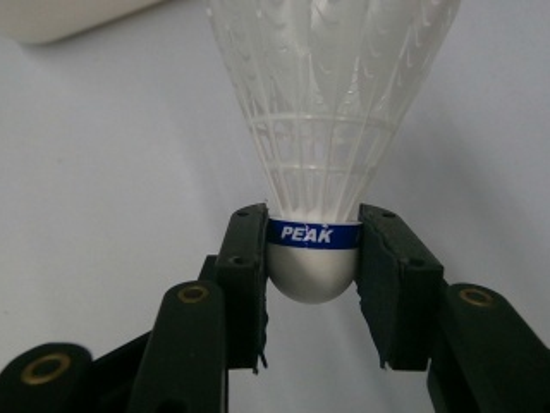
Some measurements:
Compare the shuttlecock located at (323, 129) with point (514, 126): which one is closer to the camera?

the shuttlecock located at (323, 129)

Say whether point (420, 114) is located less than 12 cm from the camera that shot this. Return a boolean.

false

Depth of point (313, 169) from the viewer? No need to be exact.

about 8 cm

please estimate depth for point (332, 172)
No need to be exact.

about 8 cm

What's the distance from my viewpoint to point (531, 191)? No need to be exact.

about 16 cm

